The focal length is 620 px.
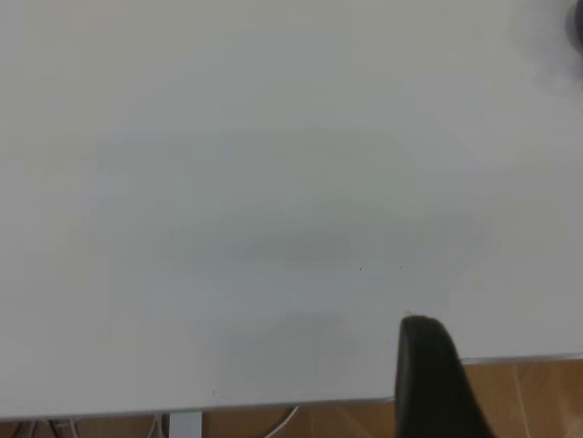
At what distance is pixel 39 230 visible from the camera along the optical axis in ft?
1.638

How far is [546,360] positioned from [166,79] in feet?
1.282

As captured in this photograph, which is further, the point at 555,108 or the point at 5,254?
the point at 555,108

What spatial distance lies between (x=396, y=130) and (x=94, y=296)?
283 millimetres

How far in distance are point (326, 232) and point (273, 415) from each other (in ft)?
3.546

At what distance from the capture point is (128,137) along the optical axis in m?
0.538

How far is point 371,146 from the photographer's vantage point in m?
0.534

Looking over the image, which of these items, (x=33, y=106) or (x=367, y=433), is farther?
(x=367, y=433)

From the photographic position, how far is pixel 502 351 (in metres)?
0.457

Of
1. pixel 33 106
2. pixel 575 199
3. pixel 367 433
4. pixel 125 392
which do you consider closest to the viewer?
pixel 125 392

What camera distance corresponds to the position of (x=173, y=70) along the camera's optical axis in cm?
57.1

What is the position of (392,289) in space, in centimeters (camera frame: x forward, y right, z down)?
(47.8, 7.7, 5.4)

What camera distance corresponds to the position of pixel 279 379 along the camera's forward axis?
0.448 meters

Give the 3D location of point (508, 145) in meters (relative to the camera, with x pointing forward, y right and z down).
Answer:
(0.535, 0.185, -0.062)

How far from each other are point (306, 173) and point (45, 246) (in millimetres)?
215

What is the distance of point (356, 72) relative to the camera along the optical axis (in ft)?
1.870

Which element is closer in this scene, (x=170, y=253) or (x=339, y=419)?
(x=170, y=253)

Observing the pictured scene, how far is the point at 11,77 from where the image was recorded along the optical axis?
0.567 m

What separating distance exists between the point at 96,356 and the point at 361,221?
225mm

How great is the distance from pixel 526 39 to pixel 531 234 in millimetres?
202

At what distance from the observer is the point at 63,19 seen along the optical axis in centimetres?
59.7

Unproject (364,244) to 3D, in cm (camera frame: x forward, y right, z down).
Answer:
(49.4, 5.8, 2.0)

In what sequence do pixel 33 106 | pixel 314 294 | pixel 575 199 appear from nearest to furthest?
pixel 314 294, pixel 575 199, pixel 33 106
